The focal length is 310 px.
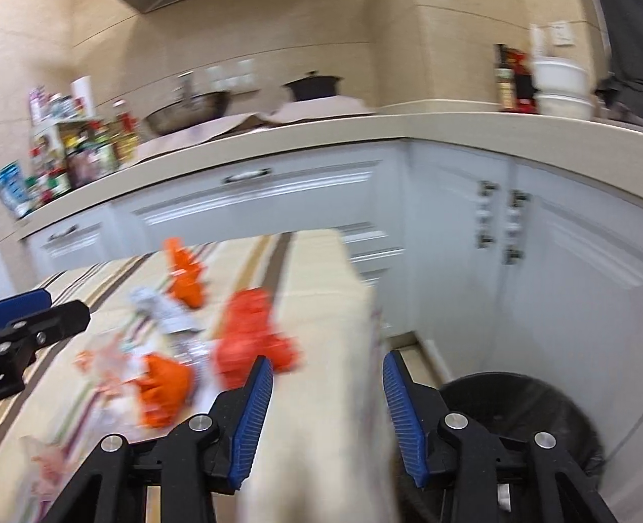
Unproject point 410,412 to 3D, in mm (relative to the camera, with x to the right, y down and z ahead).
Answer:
(26, 44, 80)

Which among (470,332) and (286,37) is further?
(286,37)

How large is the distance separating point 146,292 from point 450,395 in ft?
1.389

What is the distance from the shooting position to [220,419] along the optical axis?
79 millimetres

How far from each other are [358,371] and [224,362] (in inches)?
4.18

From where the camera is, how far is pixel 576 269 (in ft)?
0.971

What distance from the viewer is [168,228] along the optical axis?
75.3 centimetres

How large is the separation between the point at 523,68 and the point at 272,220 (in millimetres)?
878

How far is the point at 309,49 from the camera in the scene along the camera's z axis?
108.4 centimetres

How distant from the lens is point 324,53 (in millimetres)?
1100

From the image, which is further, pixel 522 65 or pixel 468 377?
pixel 522 65

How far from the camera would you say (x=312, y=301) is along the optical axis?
31.2cm

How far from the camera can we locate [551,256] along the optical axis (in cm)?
34.2

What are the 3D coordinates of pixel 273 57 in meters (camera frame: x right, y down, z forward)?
(-0.199, -0.850, 1.079)

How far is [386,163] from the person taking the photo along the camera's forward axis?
0.768 metres

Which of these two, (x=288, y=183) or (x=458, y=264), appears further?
(x=288, y=183)

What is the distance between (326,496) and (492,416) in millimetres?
390
